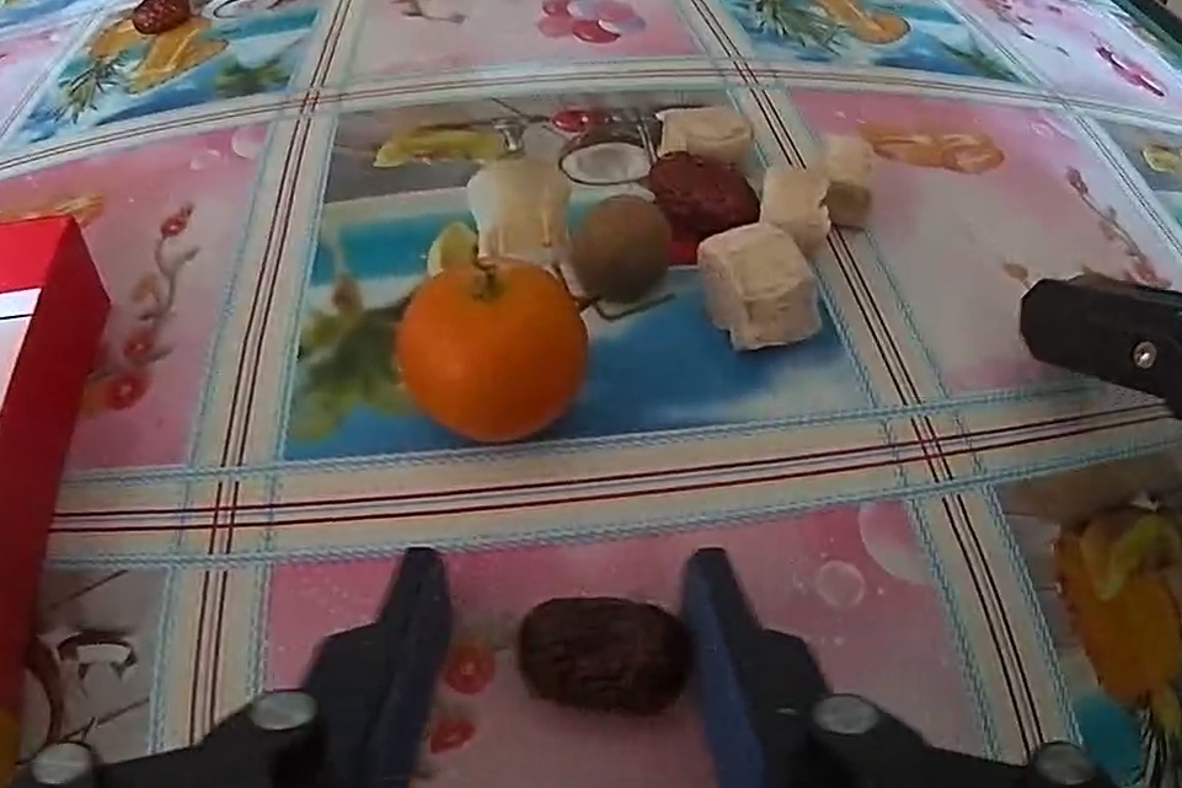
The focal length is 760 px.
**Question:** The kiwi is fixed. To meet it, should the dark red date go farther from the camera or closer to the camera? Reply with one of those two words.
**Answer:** Farther.

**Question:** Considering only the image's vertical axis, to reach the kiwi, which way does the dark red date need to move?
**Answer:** Up.

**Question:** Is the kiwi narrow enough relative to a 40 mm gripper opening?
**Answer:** Yes.

